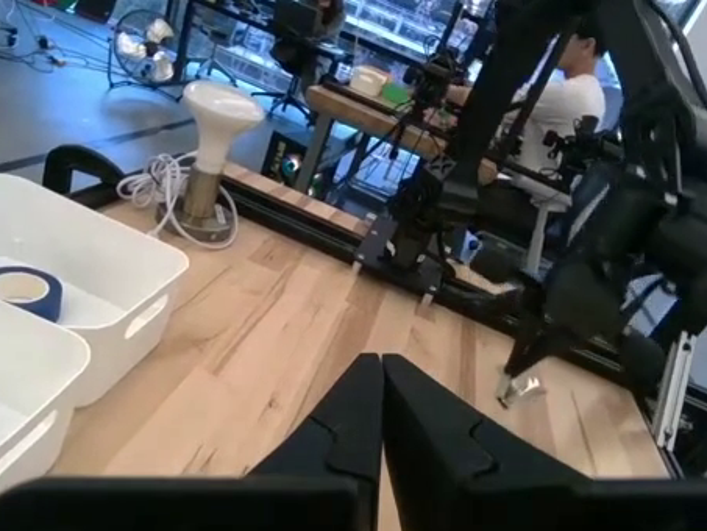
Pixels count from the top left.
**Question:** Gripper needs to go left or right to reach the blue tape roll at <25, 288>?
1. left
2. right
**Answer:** 1

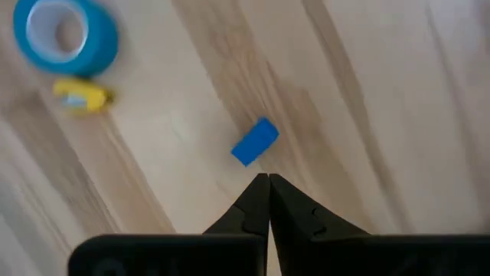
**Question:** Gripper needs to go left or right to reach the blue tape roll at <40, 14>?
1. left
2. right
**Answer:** 1

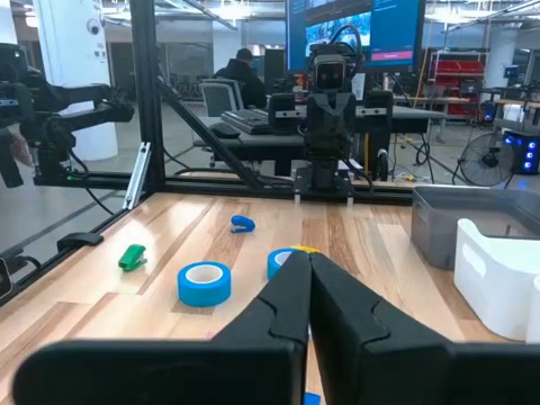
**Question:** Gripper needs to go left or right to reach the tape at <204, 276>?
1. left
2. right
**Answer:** 1

